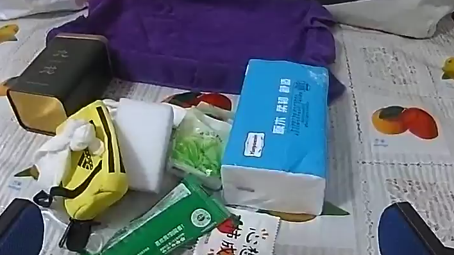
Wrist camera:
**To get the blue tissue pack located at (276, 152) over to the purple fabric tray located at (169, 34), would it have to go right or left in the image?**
Left.

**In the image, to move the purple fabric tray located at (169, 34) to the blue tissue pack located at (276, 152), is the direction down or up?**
Down.

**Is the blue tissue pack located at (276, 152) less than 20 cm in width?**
Yep.

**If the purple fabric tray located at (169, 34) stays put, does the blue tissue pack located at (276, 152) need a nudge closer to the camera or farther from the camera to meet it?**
Farther.

